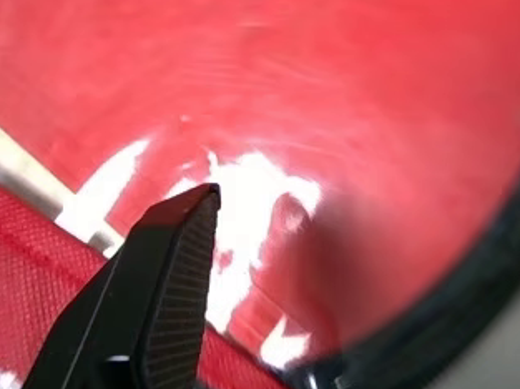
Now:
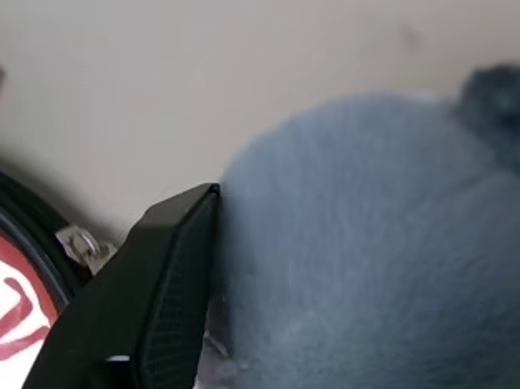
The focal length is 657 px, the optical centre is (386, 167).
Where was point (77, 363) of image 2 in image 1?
on the gripper
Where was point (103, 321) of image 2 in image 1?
on the gripper
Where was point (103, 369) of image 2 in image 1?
on the gripper
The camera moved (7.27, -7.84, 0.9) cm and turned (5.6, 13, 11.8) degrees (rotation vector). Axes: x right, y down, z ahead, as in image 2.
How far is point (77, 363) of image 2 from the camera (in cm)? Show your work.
In image 1: it moves with the camera, so can't triangulate
Estimated depth: about 7.6 cm
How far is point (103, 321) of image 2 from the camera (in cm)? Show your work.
In image 1: it moves with the camera, so can't triangulate
Estimated depth: about 8.2 cm
